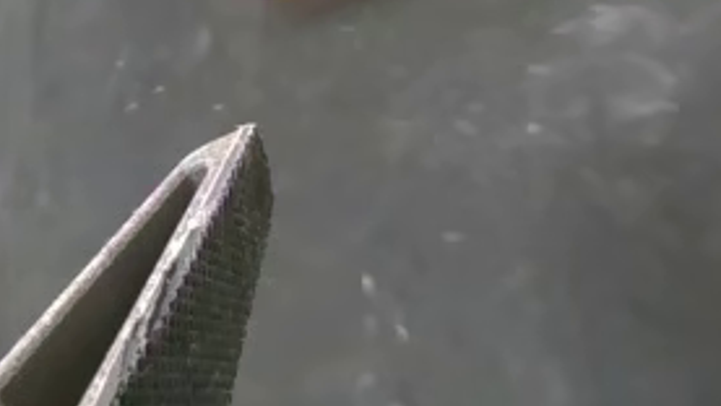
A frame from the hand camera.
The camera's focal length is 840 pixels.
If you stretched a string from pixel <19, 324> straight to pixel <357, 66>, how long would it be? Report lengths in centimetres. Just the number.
20
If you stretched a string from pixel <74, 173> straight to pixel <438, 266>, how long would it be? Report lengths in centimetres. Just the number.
20
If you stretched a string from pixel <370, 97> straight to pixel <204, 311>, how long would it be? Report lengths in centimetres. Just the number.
33
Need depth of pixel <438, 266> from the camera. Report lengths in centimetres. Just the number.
38
